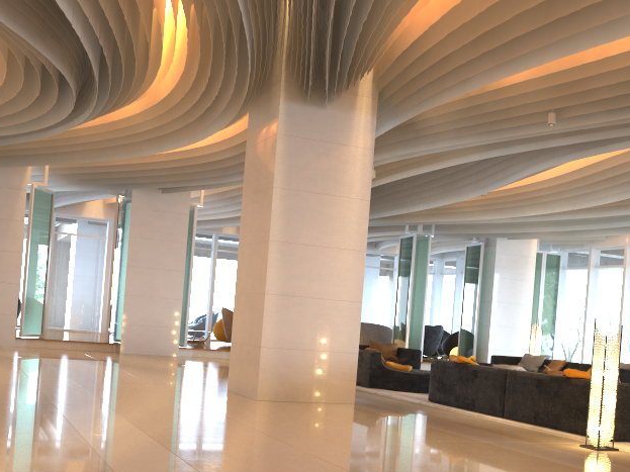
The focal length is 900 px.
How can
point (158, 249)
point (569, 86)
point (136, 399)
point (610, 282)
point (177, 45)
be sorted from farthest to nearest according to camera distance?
point (610, 282) > point (158, 249) > point (177, 45) > point (569, 86) > point (136, 399)

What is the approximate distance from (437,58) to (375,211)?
1131 cm

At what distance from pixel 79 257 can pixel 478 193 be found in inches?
564

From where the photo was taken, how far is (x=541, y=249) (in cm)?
2515

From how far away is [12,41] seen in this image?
10.6 meters

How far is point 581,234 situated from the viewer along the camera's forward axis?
820 inches

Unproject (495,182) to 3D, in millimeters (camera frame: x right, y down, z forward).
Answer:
(3116, -925, 15515)

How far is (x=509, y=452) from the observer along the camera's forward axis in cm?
724

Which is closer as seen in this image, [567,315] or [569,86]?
[569,86]

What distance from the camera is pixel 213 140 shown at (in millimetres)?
15825

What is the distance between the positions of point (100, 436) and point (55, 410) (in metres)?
1.57

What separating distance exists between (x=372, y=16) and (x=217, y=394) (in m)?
4.80

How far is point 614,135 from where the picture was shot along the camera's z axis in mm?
10925

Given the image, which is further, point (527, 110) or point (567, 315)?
point (567, 315)

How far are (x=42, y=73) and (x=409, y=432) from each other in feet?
26.3

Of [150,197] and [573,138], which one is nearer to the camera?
[573,138]

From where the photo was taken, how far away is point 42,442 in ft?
20.0

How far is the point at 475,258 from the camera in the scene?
23396 millimetres

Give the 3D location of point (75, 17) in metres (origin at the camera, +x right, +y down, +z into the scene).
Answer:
(-2.21, -2.00, 8.72)

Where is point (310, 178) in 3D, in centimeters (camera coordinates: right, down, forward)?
(-4, -68, 1080)

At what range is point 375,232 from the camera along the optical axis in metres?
25.0

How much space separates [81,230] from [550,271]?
13475 millimetres

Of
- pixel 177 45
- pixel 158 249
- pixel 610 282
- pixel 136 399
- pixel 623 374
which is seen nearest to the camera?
pixel 136 399
